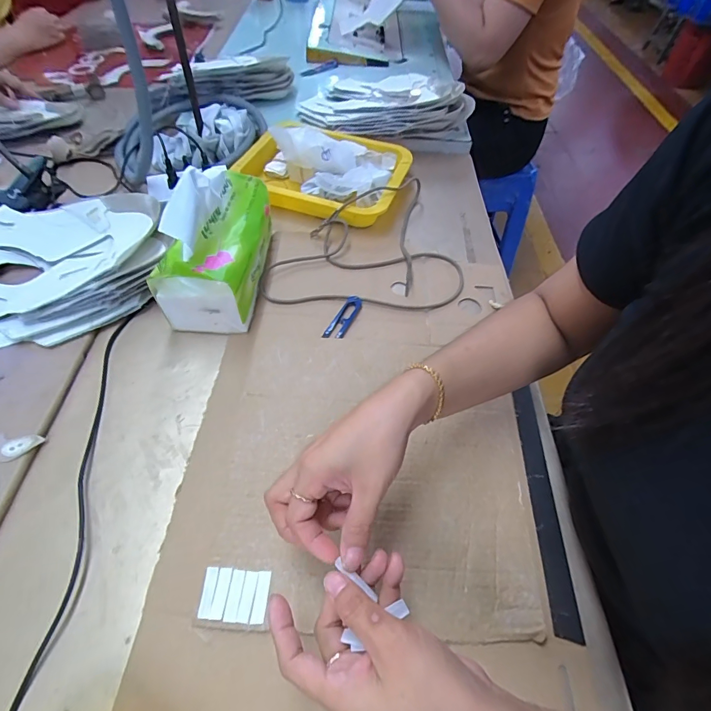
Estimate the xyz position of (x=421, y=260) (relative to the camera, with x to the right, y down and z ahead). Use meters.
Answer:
(0.094, -0.135, 0.566)

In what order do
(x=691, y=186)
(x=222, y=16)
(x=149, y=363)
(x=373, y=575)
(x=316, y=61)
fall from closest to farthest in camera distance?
(x=691, y=186), (x=373, y=575), (x=149, y=363), (x=316, y=61), (x=222, y=16)

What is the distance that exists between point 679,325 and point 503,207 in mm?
1134

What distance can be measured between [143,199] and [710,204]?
58.3cm

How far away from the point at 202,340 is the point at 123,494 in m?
0.186

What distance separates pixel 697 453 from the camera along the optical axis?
194 mm

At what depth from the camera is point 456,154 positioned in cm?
73.4

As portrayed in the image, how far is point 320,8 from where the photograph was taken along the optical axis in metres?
1.139

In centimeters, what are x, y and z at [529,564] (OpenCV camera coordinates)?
(15.0, 18.1, 34.2)

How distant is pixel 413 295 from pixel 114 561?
42.8 centimetres

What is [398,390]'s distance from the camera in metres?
0.292

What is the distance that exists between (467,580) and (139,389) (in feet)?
1.253

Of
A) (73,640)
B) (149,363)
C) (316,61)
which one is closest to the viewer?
(73,640)

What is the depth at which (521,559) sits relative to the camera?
1.129 ft

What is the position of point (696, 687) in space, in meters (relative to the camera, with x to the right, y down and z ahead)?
(0.159, 0.155, 0.185)

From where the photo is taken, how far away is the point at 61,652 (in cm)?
30.3

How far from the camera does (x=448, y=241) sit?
0.592 metres

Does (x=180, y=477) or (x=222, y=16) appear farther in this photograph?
(x=222, y=16)

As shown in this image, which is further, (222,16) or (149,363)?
(222,16)

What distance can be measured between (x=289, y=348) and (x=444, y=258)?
0.266 m

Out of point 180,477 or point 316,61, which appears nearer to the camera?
point 180,477

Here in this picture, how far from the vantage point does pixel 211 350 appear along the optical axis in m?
0.468

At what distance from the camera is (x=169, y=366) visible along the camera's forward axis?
0.458 meters
